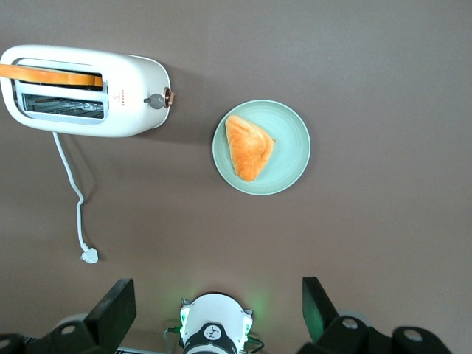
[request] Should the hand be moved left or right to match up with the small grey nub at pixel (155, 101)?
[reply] Left
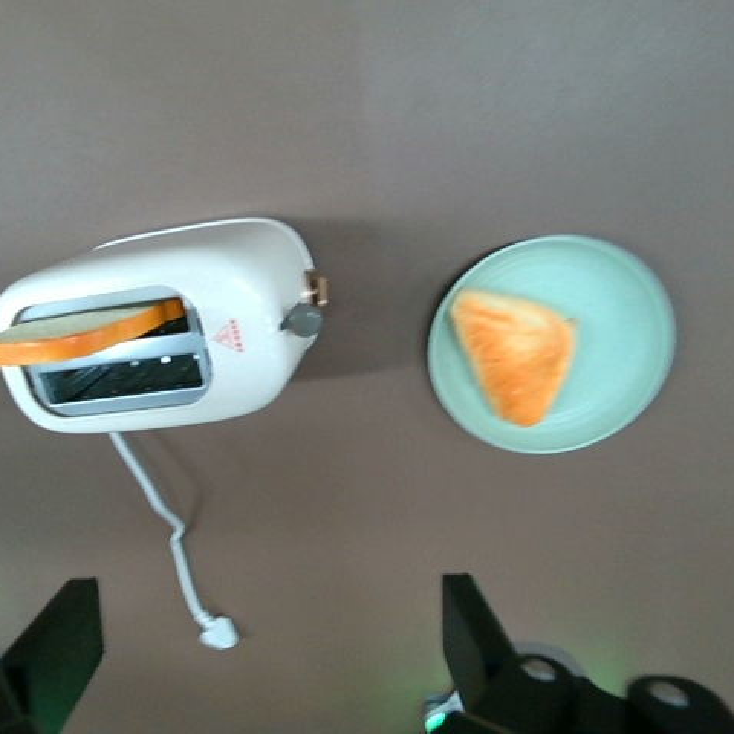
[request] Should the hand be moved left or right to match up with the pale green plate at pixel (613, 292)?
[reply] Right
